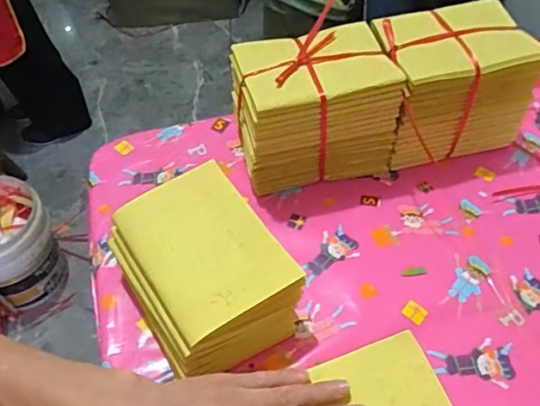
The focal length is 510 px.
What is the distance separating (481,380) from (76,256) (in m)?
1.243

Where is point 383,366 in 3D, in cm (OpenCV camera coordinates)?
(8.7, 12.6, 39.4)

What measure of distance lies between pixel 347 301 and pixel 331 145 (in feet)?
0.545

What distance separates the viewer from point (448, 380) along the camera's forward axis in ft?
1.510

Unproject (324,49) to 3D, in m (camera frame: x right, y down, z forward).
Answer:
(0.058, -0.163, 0.542)

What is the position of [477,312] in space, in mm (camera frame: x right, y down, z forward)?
(202, 107, 498)

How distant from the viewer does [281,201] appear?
23.39 inches

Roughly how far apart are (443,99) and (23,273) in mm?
1076

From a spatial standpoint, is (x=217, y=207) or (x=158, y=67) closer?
(x=217, y=207)

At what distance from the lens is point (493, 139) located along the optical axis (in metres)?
0.611

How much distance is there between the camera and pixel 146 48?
1.991 m

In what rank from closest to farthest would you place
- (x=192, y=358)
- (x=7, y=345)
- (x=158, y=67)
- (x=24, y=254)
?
1. (x=7, y=345)
2. (x=192, y=358)
3. (x=24, y=254)
4. (x=158, y=67)

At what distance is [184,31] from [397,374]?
74.07 inches

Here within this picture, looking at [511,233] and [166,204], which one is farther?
[511,233]

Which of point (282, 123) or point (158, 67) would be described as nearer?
point (282, 123)

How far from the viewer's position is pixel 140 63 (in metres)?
1.926

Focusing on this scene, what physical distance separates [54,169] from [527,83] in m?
1.441

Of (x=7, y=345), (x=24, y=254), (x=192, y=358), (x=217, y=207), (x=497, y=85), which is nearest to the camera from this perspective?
(x=7, y=345)

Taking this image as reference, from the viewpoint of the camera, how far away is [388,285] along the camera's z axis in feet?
1.697

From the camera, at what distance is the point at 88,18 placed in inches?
81.46

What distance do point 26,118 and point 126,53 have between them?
465 mm

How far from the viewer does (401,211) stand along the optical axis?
57.4 centimetres

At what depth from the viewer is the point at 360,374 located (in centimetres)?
39.2
